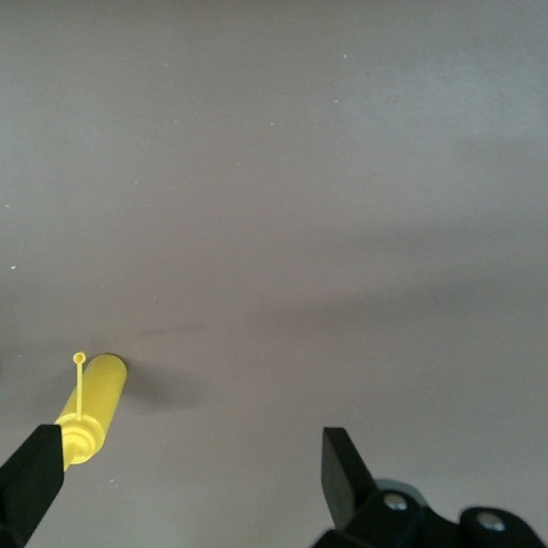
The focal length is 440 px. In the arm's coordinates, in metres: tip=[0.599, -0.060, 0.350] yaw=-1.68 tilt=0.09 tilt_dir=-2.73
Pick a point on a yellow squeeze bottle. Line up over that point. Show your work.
Yellow squeeze bottle: pixel (111, 373)
Spot straight below the gripper: (199, 268)
Offset right in the image ≈ -0.095 m
Offset up in the image ≈ -0.102 m
Image right, in the arm's axes = (cos(yaw), sin(yaw)) = (cos(-1.68), sin(-1.68)) = (-0.109, -0.994)
Image up, in the arm's axes = (-sin(yaw), cos(yaw)) = (0.994, -0.109)
Move = offset right × image right + offset up × image up = -0.095 × (-0.109, -0.994) + (-0.102) × (0.994, -0.109) = (-0.091, 0.106) m
Goal = tip + move = (0.599, -0.060) + (-0.091, 0.106) = (0.508, 0.046) m
Distance to move = √((-0.091)² + 0.106²) = 0.140 m
Lined up before moving (within 0.02 m)? 0.140 ≥ 0.02, so no
